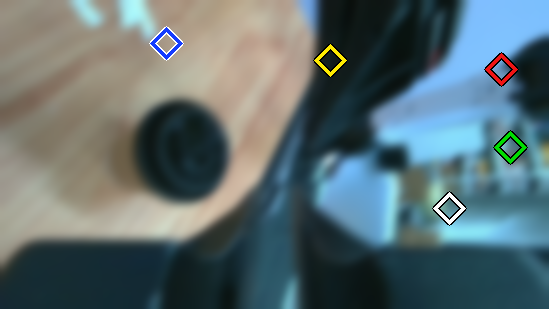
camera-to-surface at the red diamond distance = 36.1 centimetres.
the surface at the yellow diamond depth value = 16.0 centimetres.
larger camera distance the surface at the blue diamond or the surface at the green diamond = The surface at the green diamond.
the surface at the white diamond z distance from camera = 419.6 centimetres.
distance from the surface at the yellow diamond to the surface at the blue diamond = 26.7 centimetres.
